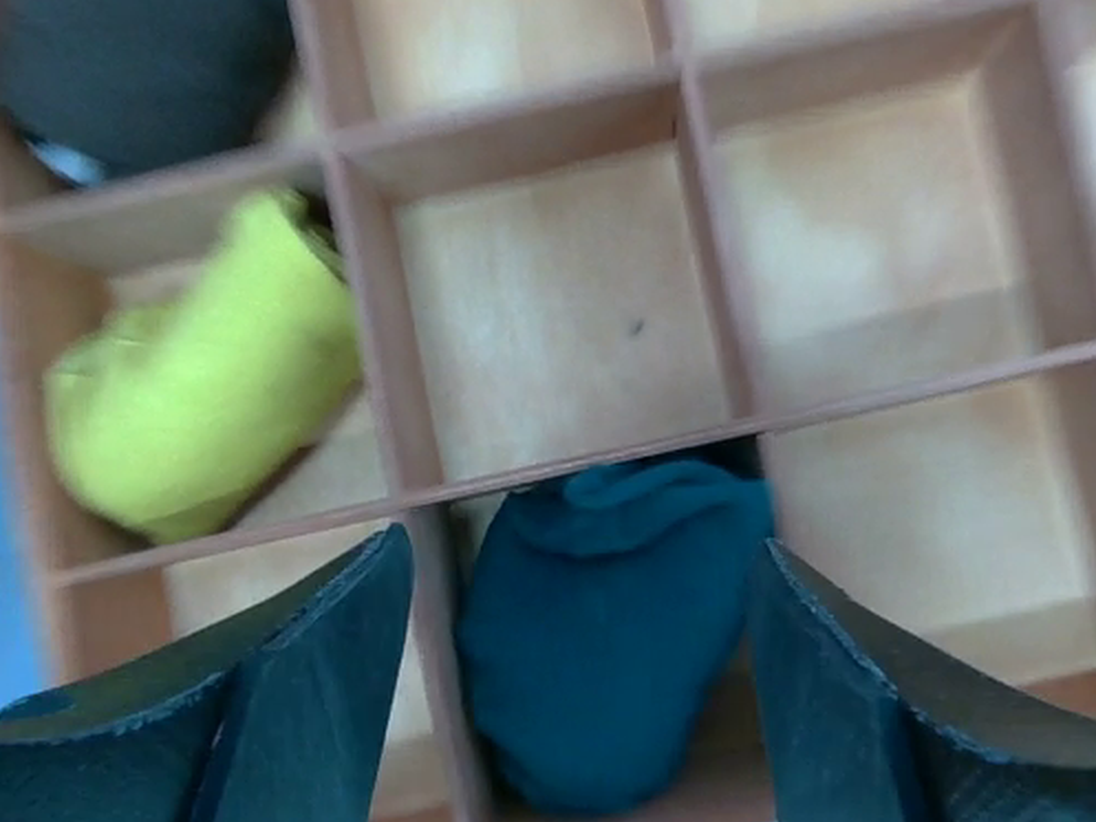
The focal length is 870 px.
### Depth to the teal fabric near (603, 613), please. Tell me briefly.
19.5 centimetres.

### Give your best guess for how wide the teal fabric near (603, 613) is. Tell me briefly.
Approximately 6.3 centimetres.

### Please report the distance between the lens and the wooden tray. Tell me briefly.
Around 23.7 centimetres.

### Please determine how far apart the teal fabric near (603, 613) and the wooden tray near (920, 210) are. Tell me briefly.
approx 14.1 centimetres

